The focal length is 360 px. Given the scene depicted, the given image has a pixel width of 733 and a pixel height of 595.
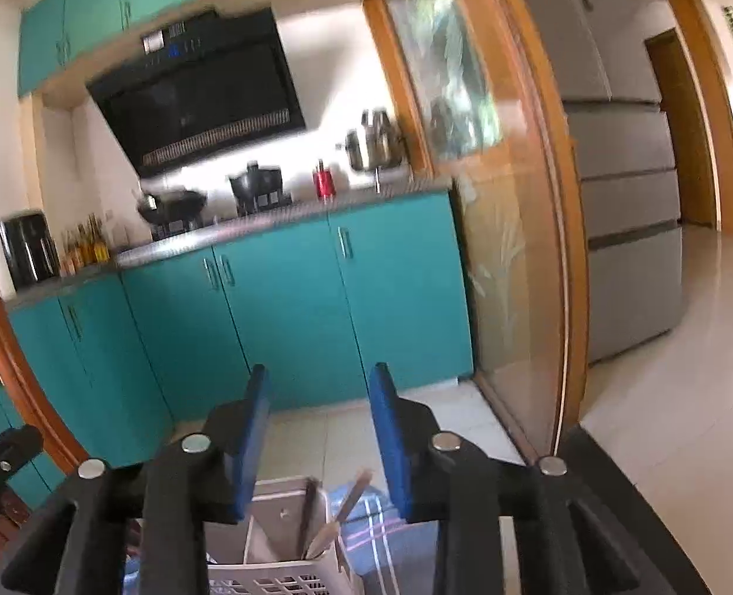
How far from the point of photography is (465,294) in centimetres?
126.7

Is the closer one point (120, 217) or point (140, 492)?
point (140, 492)

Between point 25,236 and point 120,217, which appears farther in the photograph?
point 120,217

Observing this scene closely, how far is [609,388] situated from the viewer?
3.464ft

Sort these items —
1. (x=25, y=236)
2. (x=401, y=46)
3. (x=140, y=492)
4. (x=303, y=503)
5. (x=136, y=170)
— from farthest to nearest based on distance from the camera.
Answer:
(x=136, y=170), (x=401, y=46), (x=25, y=236), (x=303, y=503), (x=140, y=492)

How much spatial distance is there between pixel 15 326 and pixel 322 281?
0.980 m

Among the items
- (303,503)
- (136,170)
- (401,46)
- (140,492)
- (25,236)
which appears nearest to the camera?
(140,492)

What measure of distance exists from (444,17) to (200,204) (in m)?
1.152

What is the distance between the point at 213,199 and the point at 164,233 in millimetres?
345

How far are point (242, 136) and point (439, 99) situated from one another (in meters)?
0.894

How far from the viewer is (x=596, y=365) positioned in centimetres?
120.4

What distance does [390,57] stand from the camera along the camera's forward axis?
4.508 feet

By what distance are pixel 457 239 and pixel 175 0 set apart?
1.500 metres

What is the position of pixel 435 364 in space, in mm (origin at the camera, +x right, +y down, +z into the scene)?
(259, 249, 1331)

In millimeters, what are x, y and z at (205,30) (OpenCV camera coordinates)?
(-605, -1064, 1043)

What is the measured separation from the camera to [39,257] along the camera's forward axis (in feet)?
2.926

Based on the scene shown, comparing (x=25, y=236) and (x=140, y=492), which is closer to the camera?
(x=140, y=492)

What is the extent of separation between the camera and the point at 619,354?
120.7 centimetres

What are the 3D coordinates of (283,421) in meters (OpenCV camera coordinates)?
(-0.313, 0.489, 1.336)

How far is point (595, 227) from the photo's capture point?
105.7 centimetres

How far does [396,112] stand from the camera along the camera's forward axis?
1.503 metres

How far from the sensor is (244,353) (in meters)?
1.261

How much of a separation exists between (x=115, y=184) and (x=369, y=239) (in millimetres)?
1401
